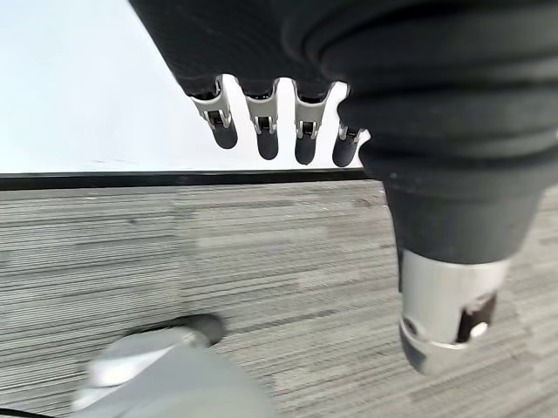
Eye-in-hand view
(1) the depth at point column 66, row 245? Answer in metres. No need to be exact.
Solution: 0.50 metres
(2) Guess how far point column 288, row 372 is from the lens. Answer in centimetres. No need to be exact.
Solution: 53 centimetres
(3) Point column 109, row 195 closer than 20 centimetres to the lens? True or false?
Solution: false
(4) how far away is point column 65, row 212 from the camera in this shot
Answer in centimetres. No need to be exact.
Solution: 51 centimetres
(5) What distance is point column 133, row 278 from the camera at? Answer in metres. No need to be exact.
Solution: 0.51 metres
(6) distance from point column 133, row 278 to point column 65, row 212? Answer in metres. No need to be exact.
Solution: 0.18 metres
